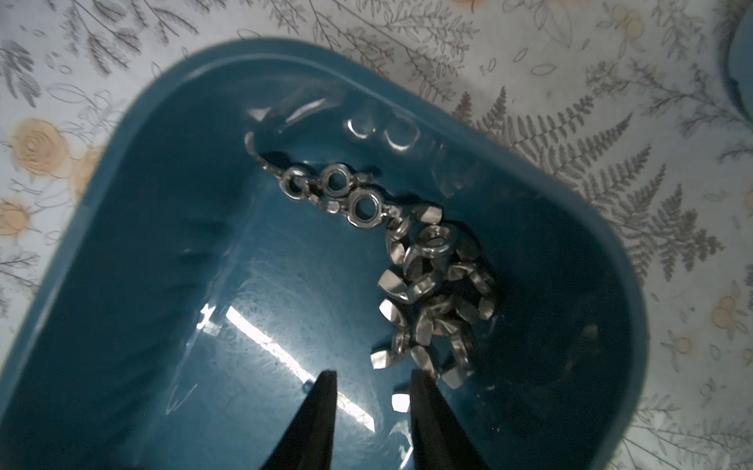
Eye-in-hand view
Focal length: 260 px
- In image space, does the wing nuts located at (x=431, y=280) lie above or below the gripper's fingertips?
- The wing nuts located at (x=431, y=280) appears above the gripper's fingertips in the picture.
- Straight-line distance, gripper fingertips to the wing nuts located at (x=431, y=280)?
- Distance is 4.8 centimeters.
